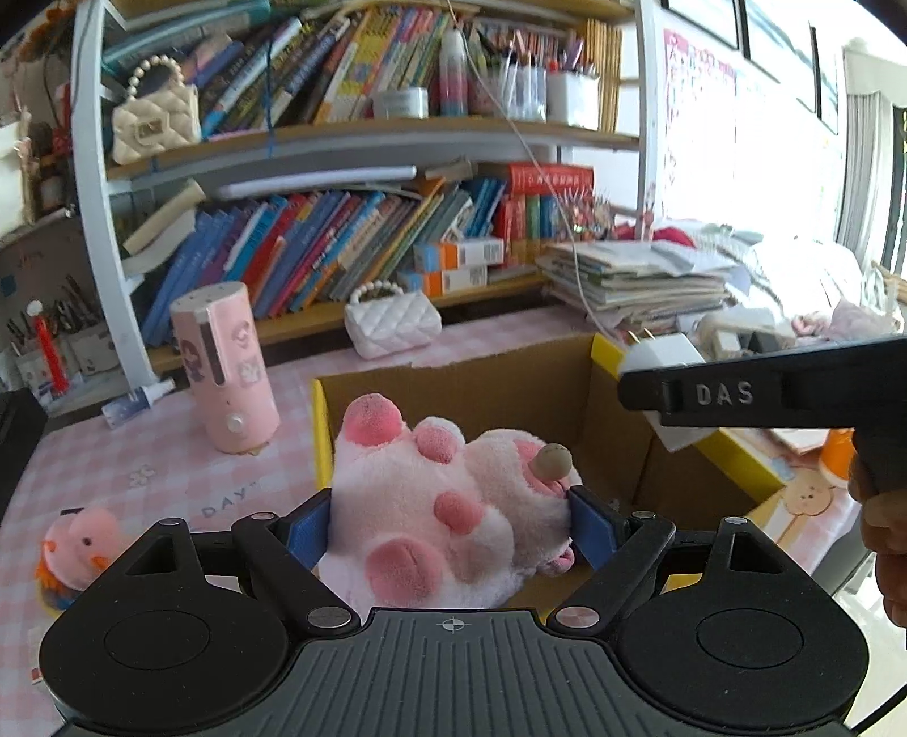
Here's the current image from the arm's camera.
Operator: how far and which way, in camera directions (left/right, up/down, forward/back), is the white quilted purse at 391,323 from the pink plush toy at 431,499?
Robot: 7.8 centimetres to the left / 12.2 centimetres up / 43.8 centimetres forward.
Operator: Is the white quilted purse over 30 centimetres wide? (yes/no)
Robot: No.
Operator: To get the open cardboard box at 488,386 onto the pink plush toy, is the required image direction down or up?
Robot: Down.
